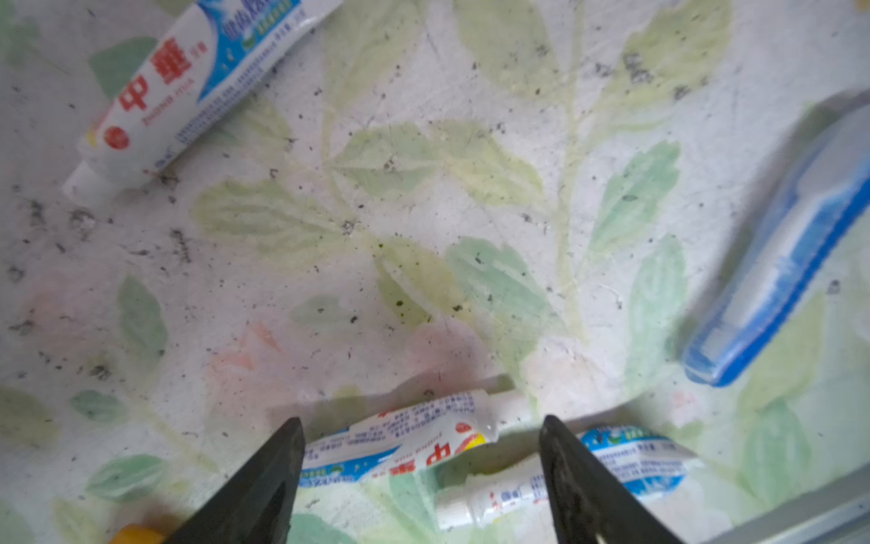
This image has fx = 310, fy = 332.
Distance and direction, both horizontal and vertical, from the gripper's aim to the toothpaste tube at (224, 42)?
You'd go 0.06 m left and 0.10 m up.
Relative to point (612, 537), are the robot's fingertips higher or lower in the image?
In the image, the robot's fingertips appear higher than point (612, 537).
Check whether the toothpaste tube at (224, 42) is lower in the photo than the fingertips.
No.
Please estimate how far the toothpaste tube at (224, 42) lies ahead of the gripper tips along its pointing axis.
Around 0.05 m forward.
